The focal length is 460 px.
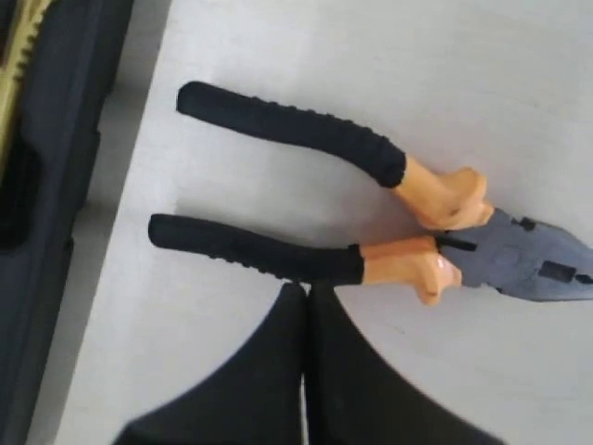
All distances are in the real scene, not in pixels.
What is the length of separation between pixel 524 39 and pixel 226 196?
0.105 metres

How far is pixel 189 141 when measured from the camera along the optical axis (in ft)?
0.483

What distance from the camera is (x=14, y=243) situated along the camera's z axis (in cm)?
14.2

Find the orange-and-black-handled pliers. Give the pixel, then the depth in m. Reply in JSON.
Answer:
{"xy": [408, 262], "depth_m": 0.140}

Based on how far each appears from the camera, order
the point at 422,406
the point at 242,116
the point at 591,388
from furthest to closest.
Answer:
1. the point at 591,388
2. the point at 242,116
3. the point at 422,406

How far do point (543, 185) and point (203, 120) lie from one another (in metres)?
0.111

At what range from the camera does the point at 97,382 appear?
0.167m

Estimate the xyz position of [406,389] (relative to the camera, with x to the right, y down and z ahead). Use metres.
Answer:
(0.017, 0.029, 0.071)

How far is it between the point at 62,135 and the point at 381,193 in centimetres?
10.0

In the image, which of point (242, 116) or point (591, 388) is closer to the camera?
point (242, 116)

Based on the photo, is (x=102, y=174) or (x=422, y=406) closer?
(x=422, y=406)

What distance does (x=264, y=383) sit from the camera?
0.070 metres

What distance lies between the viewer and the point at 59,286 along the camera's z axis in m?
0.155

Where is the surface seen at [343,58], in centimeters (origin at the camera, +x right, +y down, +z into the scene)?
(1.5, -4.5, 14.2)

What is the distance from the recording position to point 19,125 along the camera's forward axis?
137 mm

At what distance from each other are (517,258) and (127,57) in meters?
0.136

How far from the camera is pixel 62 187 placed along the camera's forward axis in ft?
0.463

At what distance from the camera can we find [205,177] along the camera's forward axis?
0.150 meters
